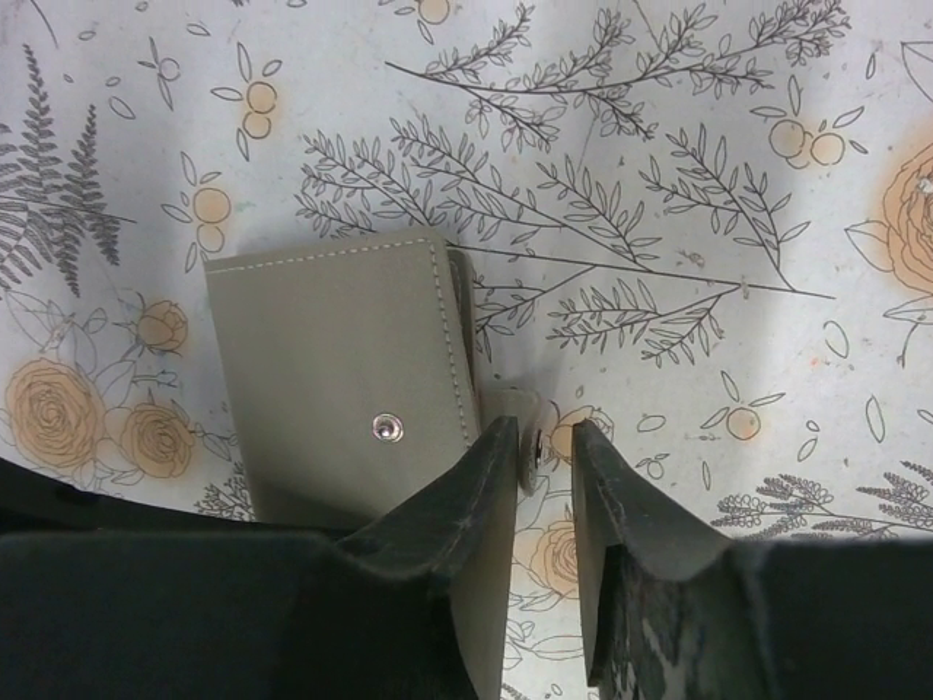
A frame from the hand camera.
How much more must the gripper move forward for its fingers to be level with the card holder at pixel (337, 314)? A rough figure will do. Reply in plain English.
32 millimeters or so.
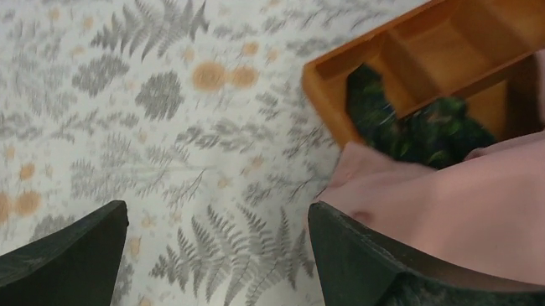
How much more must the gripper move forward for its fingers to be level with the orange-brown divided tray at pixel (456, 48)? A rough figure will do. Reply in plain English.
238 millimeters or so.
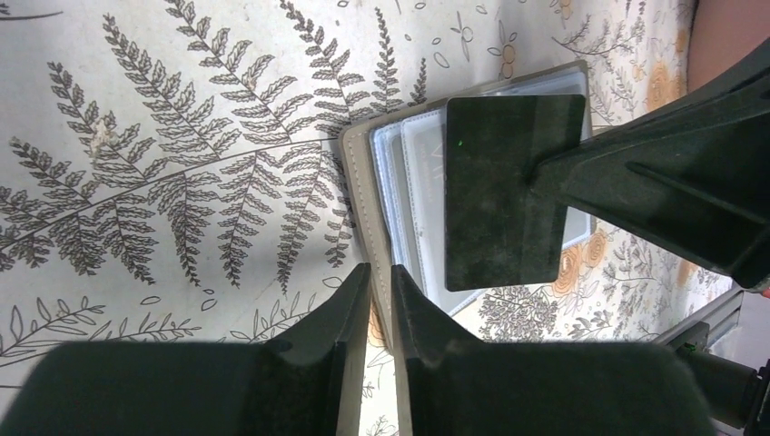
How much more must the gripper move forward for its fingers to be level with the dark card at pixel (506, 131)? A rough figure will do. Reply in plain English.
48 millimeters or so.
